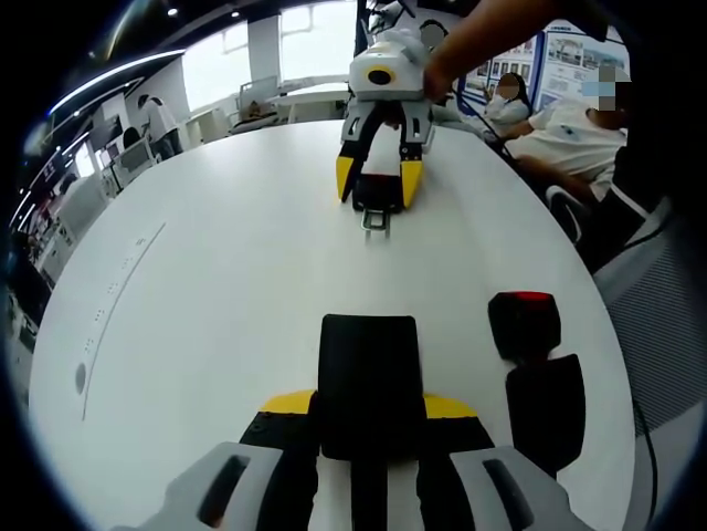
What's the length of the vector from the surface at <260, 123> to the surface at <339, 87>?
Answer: 0.852 m
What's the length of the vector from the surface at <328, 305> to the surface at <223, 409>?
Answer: 0.104 m
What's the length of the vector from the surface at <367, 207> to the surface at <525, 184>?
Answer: 0.315 m
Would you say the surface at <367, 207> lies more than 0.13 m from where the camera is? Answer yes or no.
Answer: yes
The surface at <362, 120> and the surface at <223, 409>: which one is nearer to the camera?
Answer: the surface at <223, 409>
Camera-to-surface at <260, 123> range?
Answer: 1.719 m
